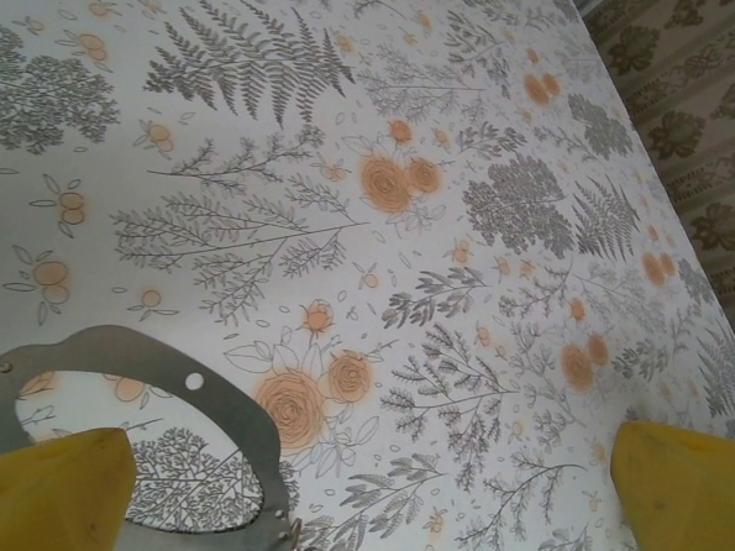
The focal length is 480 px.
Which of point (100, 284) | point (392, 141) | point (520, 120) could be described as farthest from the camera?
point (520, 120)

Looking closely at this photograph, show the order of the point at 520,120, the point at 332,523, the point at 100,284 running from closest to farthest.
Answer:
1. the point at 100,284
2. the point at 332,523
3. the point at 520,120

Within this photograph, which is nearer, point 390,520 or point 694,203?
point 390,520

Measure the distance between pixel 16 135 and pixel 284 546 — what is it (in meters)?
0.231

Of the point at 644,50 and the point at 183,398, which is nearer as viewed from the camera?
the point at 183,398

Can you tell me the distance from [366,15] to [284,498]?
0.369m

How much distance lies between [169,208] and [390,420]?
0.171 metres

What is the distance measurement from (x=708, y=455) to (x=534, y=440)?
29.1cm

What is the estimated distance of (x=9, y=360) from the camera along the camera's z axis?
0.191 m

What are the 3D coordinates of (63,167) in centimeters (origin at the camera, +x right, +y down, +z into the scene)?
(-14.6, -5.2, 22.7)

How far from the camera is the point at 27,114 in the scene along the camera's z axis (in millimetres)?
226

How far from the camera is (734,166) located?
2.056 feet

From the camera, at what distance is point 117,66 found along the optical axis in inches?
10.22

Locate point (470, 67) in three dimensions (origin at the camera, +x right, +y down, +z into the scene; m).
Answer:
(0.100, -0.202, 0.465)

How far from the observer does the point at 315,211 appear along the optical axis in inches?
11.91

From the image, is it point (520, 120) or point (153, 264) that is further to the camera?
point (520, 120)

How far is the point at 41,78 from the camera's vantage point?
9.24 inches

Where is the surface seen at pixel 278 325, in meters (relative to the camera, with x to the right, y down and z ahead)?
(-0.049, 0.027, 0.263)

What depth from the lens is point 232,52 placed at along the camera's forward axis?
30.8cm

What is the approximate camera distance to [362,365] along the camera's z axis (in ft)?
0.935

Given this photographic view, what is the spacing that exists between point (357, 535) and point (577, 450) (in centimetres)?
20.2

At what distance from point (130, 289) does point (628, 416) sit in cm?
40.7

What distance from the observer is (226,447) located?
0.227 metres
